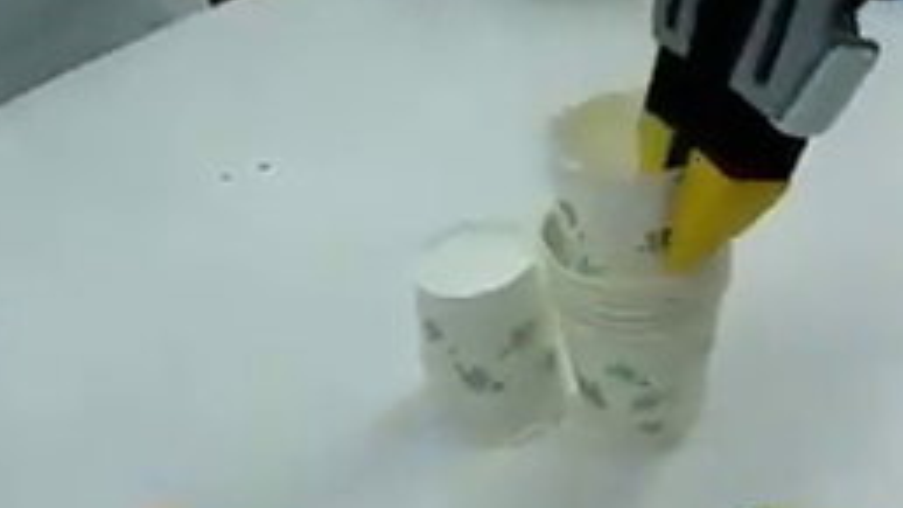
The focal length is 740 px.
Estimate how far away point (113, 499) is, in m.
0.319
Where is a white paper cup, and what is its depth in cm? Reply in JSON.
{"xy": [495, 376], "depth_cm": 30.9}
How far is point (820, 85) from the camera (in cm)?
18.3
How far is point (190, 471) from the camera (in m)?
0.333
